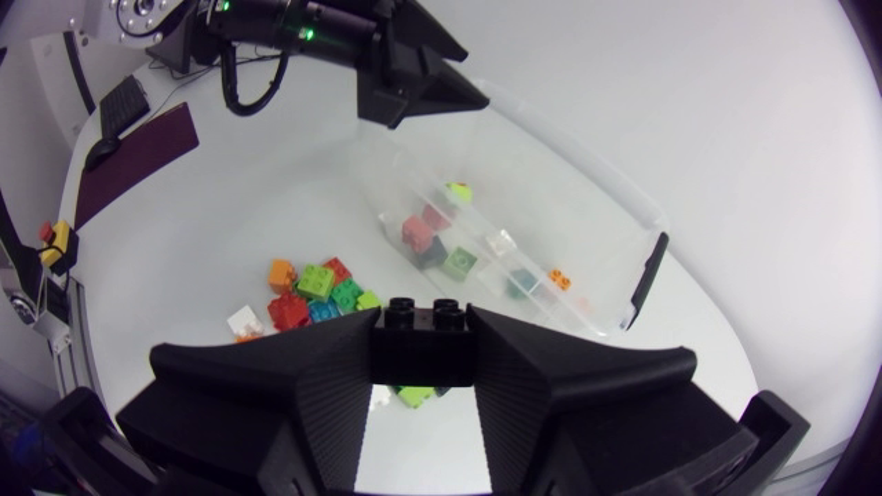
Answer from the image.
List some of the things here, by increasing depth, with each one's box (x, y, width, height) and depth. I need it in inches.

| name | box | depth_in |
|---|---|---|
| blue toy brick | [507, 269, 30, 30] | 7.8 |
| green toy brick | [397, 386, 37, 23] | 10.5 |
| red toy brick | [422, 204, 29, 27] | 10.9 |
| red toy brick | [267, 293, 43, 39] | 11.0 |
| green toy brick | [441, 247, 36, 34] | 11.1 |
| green toy brick | [296, 265, 39, 37] | 12.1 |
| blue toy brick | [309, 302, 31, 20] | 12.4 |
| blue toy brick | [416, 236, 32, 33] | 12.4 |
| orange toy brick | [267, 259, 29, 36] | 12.5 |
| green toy brick | [356, 291, 26, 19] | 12.5 |
| red toy brick | [402, 215, 32, 39] | 12.7 |
| green toy brick | [331, 278, 33, 36] | 13.0 |
| clear plastic bin | [353, 81, 314, 258] | 16.6 |

